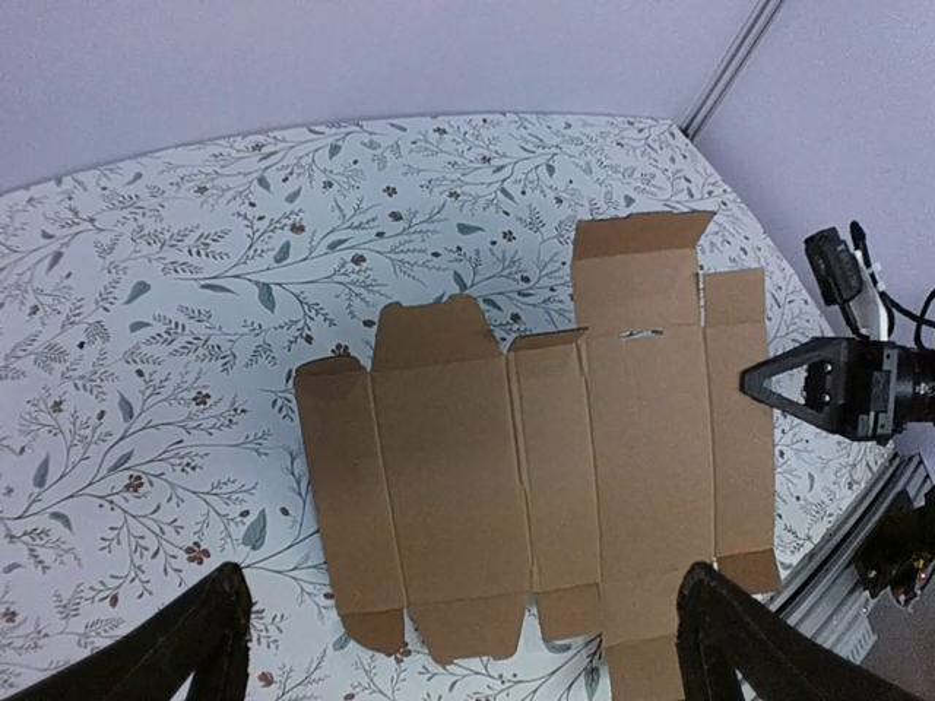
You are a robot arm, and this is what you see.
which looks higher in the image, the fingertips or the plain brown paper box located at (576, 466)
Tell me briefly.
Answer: The plain brown paper box located at (576, 466) is higher in the image.
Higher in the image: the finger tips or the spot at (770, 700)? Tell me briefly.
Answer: In the image, the finger tips appear higher than the spot at (770, 700).
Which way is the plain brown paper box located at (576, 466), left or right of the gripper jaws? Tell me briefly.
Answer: Confirmed: right.
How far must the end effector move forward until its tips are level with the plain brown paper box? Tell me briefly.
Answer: Roughly 18.9 cm ahead of the tips.
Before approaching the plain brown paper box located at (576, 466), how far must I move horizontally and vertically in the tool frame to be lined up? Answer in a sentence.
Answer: Go 7.3 cm to the right and 11.7 cm down.
